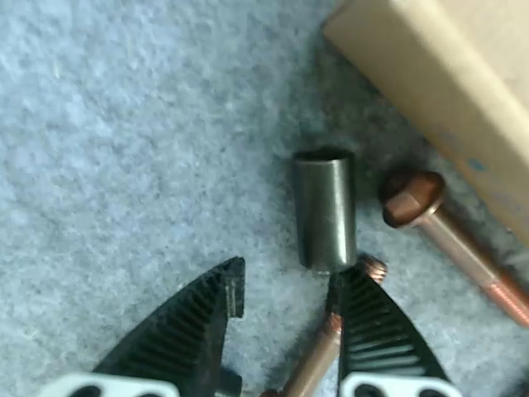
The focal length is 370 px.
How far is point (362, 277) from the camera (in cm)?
11.2
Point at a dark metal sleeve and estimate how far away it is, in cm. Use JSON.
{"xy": [325, 212], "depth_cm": 10.6}
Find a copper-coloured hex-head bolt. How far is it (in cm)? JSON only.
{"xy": [450, 240], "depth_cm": 11.5}
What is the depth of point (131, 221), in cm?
12.2
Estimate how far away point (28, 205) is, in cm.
12.0
